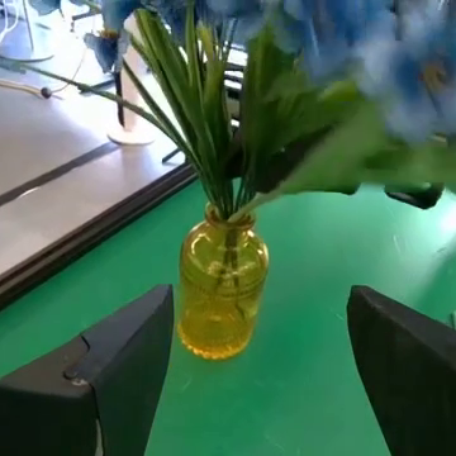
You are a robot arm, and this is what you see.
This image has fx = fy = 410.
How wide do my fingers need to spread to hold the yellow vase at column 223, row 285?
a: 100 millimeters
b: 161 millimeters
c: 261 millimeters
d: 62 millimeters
d
